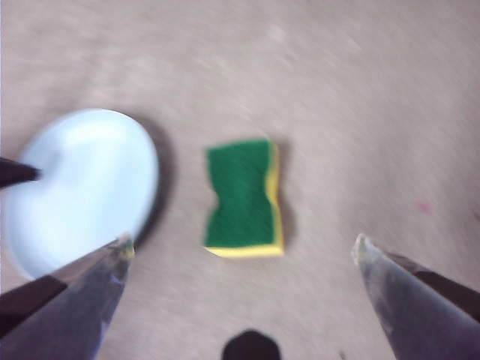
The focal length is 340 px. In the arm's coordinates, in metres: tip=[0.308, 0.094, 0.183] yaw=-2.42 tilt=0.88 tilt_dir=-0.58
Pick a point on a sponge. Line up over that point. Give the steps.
Sponge: at (244, 229)
Where the gripper would land: (307, 301)
Offset right in the image ≈ -0.043 m
Offset up in the image ≈ 0.054 m
Image right, in the arm's axes = (cos(yaw), sin(yaw)) = (cos(-2.42), sin(-2.42)) = (-0.751, -0.661)
Image up, in the arm's axes = (-sin(yaw), cos(yaw)) = (0.661, -0.751)
Move = offset right × image right + offset up × image up = -0.043 × (-0.751, -0.661) + 0.054 × (0.661, -0.751) = (0.068, -0.012) m
Goal = tip + move = (0.308, 0.094) + (0.068, -0.012) = (0.376, 0.082) m
Distance to move = √(0.068² + (-0.012)²) = 0.069 m
Lined up to begin with (within 0.02 m)? 0.069 ≥ 0.02, so no
